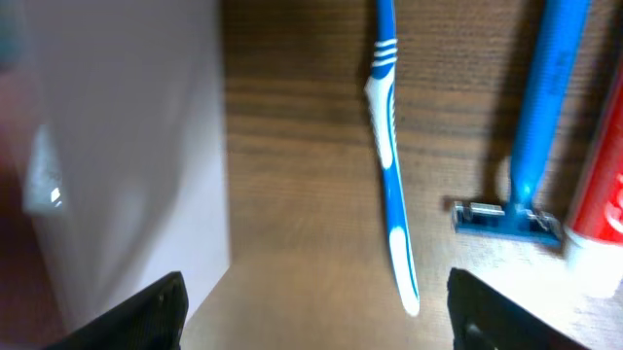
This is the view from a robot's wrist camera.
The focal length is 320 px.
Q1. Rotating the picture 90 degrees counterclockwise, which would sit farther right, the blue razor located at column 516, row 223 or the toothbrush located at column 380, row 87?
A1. the blue razor

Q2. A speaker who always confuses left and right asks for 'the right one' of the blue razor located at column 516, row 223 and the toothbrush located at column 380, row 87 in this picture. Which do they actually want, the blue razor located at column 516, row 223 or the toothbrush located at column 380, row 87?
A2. the toothbrush

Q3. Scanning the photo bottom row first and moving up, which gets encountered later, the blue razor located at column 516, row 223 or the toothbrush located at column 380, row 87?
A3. the toothbrush

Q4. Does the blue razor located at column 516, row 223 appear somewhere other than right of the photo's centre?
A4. no

